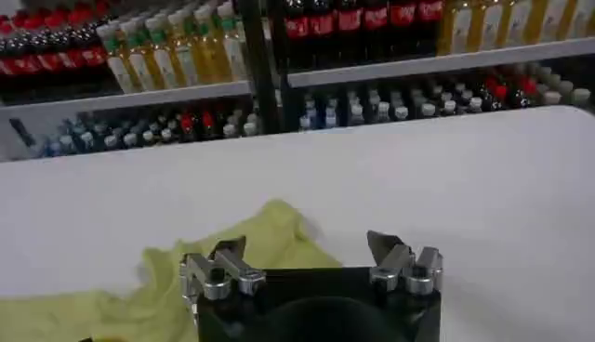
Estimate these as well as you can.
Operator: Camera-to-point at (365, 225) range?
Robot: 0.285 m
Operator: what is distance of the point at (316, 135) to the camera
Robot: 0.429 m
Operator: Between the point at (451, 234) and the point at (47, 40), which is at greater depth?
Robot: the point at (47, 40)
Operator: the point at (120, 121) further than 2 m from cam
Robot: nope
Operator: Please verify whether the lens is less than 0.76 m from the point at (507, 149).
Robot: yep
